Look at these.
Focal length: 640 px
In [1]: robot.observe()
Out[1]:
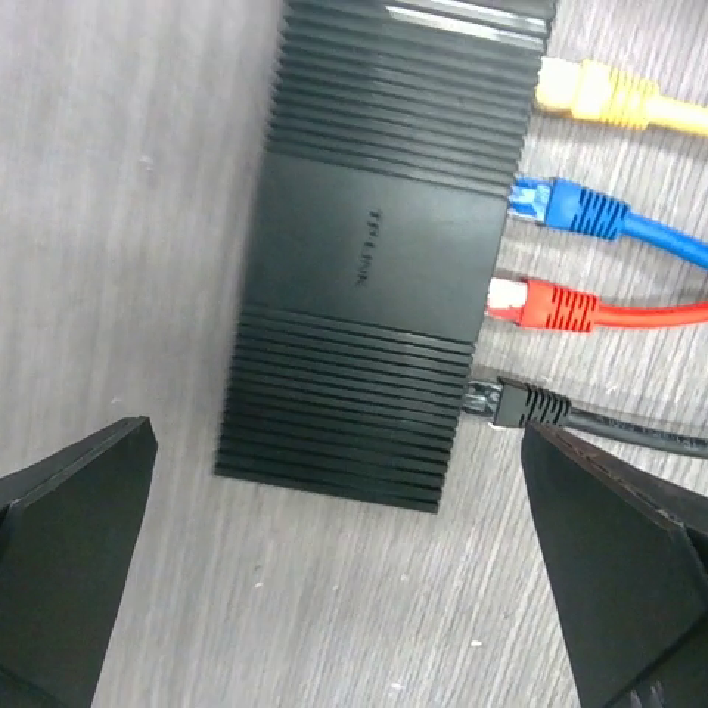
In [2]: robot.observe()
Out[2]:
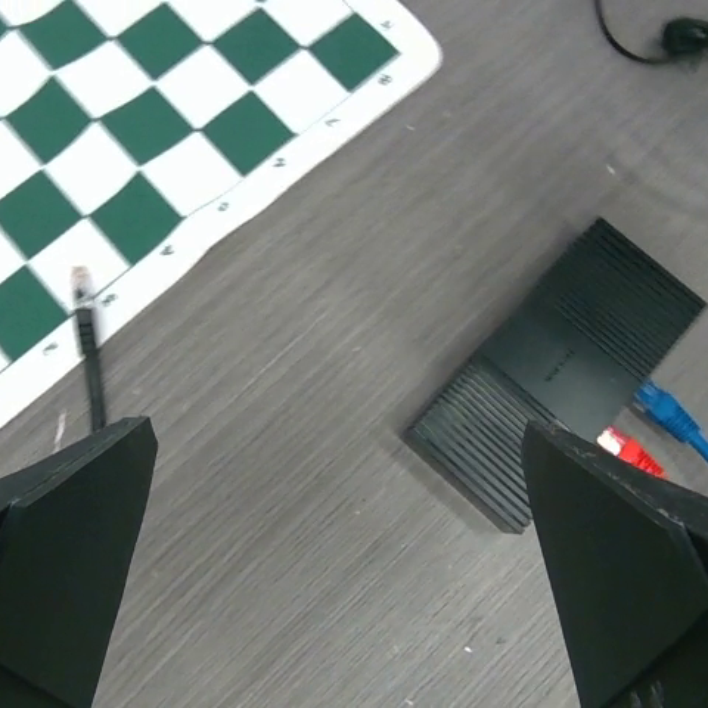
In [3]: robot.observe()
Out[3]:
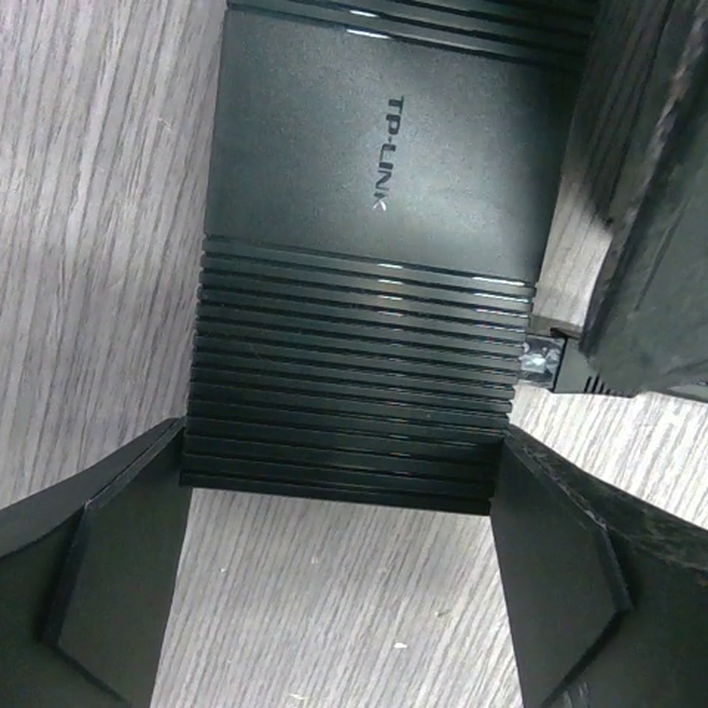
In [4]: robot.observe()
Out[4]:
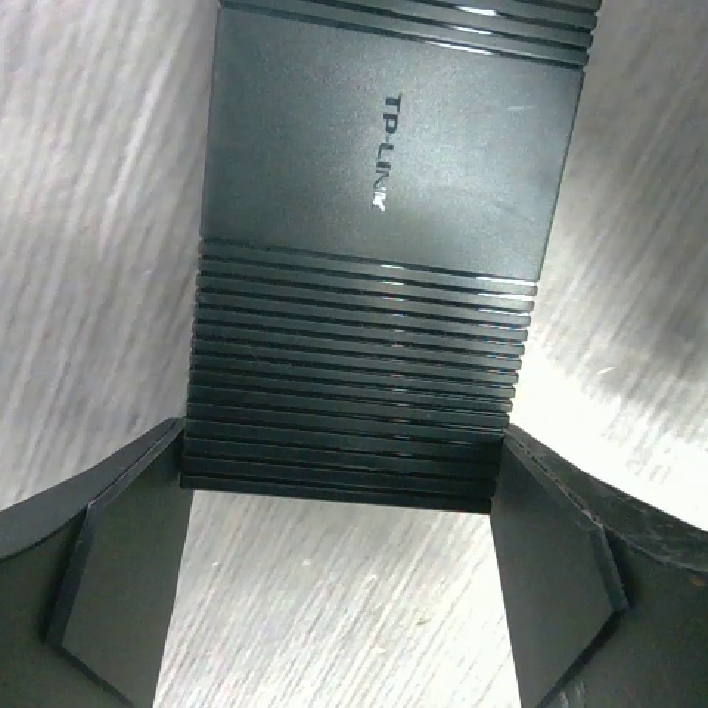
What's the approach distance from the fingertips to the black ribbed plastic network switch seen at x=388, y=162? Roughly 0.7 in.
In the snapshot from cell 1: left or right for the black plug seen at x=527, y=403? Right.
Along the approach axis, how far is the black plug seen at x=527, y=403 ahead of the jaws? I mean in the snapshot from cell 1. Roughly 1.0 in.
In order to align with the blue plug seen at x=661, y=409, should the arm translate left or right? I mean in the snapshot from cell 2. Right.
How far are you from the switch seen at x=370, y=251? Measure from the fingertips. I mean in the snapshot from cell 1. Roughly 1.9 in.
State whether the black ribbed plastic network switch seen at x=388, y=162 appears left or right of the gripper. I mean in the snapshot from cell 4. Right.
